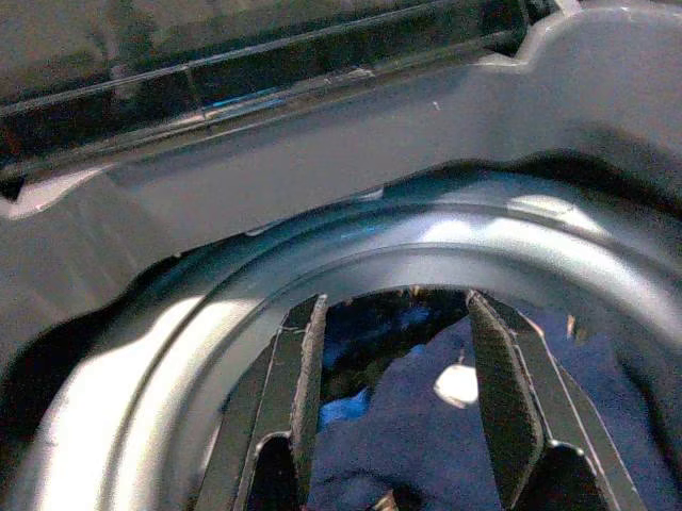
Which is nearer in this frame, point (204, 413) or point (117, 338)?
point (117, 338)

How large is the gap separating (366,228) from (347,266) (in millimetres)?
40

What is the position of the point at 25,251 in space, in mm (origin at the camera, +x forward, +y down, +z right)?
(207, -1, -153)

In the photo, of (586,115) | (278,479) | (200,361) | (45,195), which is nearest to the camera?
(278,479)

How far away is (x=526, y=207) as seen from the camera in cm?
34.3

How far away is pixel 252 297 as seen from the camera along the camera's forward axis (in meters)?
0.351

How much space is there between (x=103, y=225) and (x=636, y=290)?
0.345 m

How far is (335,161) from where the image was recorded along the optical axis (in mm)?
269

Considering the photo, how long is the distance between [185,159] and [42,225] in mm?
75

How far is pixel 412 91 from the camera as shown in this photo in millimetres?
261

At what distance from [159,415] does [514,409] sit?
0.833 ft

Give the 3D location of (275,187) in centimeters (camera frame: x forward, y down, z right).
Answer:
(26.5, -4.1, -4.2)

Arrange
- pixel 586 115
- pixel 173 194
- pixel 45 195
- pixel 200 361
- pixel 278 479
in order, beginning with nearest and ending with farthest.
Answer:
pixel 278 479 < pixel 45 195 < pixel 173 194 < pixel 586 115 < pixel 200 361

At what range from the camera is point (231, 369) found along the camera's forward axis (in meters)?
0.354

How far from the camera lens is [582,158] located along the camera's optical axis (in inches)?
11.95

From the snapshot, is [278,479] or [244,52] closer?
[278,479]

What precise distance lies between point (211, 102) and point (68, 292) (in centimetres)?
12.8

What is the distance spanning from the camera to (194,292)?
32.0 cm

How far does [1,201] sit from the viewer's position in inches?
7.86

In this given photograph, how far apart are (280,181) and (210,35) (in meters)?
0.086

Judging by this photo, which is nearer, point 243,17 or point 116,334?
point 243,17

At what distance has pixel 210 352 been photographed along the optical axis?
0.327 metres

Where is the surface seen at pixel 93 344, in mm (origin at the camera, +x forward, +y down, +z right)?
(275, 57, -160)
